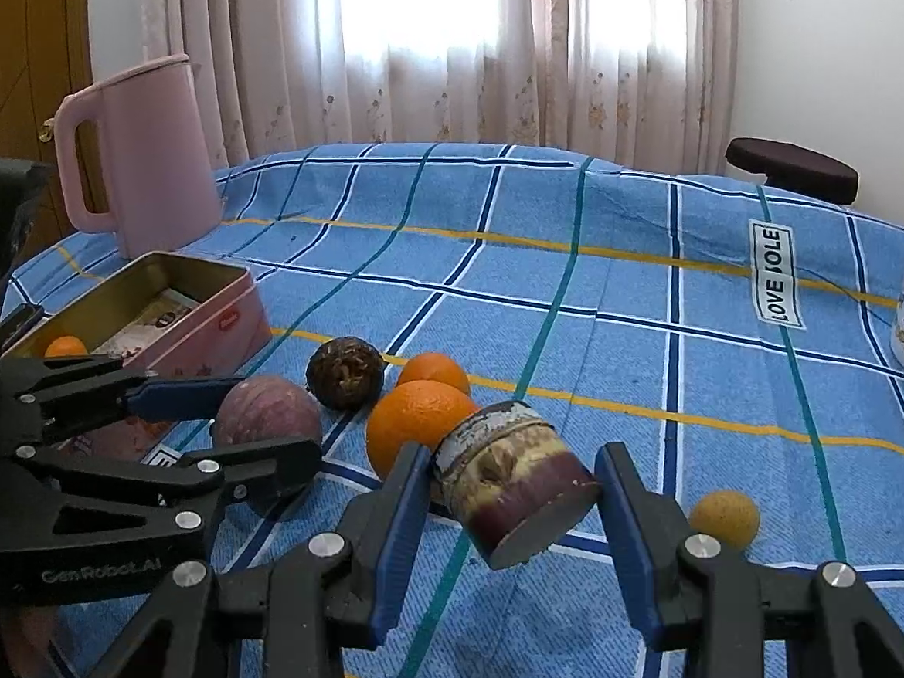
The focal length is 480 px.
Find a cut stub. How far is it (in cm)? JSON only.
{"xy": [511, 481], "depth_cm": 9.9}
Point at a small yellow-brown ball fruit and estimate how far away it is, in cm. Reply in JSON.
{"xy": [725, 516], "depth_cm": 14.9}
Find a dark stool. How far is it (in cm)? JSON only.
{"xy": [790, 167], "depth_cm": 156.4}
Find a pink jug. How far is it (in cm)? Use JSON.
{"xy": [146, 115], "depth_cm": 34.5}
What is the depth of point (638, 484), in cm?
9.7
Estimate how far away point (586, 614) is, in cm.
13.8
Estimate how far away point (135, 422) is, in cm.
18.2
